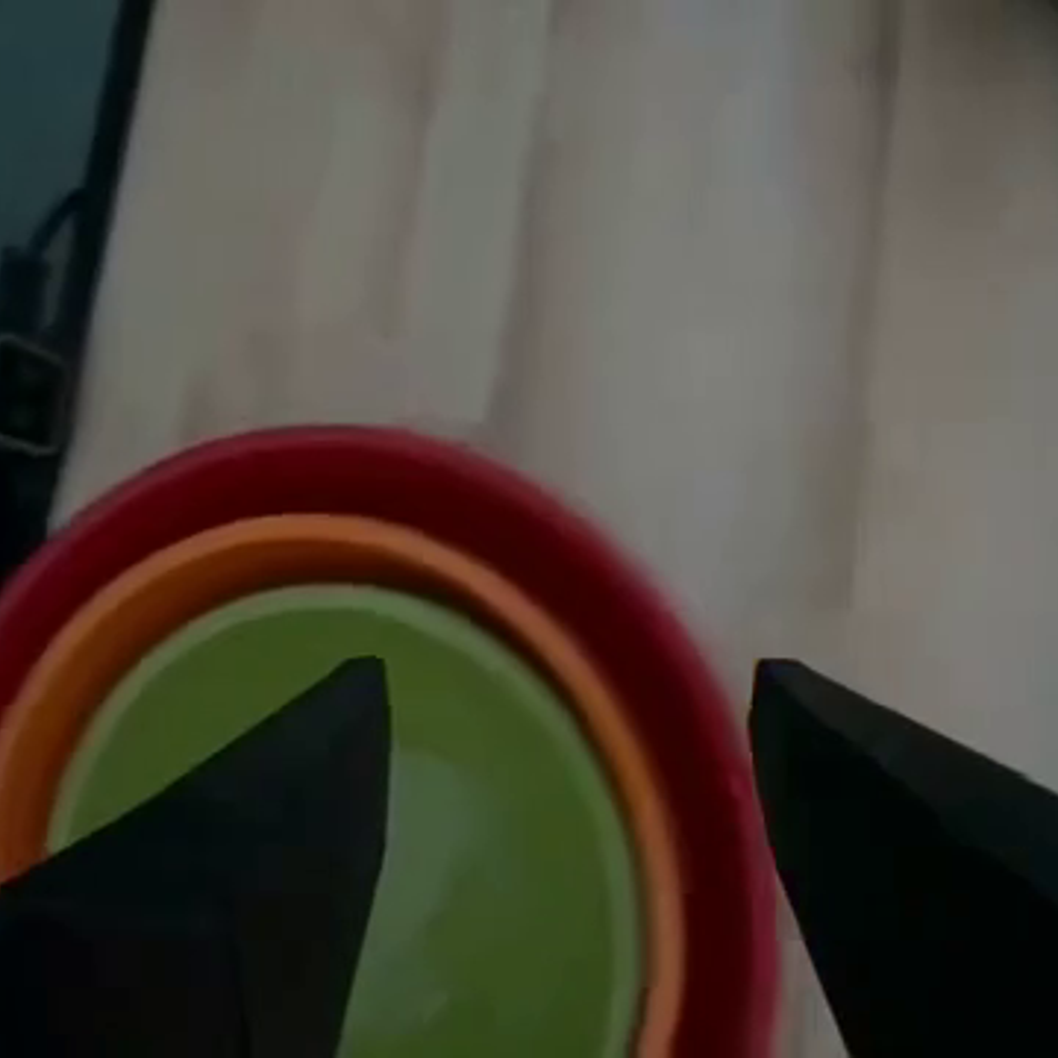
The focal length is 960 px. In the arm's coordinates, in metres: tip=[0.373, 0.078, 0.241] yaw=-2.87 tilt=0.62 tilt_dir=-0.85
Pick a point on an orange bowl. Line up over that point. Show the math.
Orange bowl: at (251, 556)
Going straight down, the gripper lands at: (683, 712)
Offset right in the image ≈ -0.126 m
Offset up in the image ≈ 0.046 m
Image right, in the arm's axes = (cos(yaw), sin(yaw)) = (cos(-2.87), sin(-2.87)) = (-0.963, -0.268)
Image up, in the arm's axes = (-sin(yaw), cos(yaw)) = (0.268, -0.963)
Move = offset right · image right + offset up · image up = -0.126 · (-0.963, -0.268) + 0.046 · (0.268, -0.963) = (0.134, -0.011) m
Target = tip + move = (0.373, 0.078) + (0.134, -0.011) = (0.507, 0.067) m
Distance to move = √(0.134² + (-0.011)²) = 0.134 m
Lined up to begin with (within 0.02 m)? 0.134 ≥ 0.02, so no
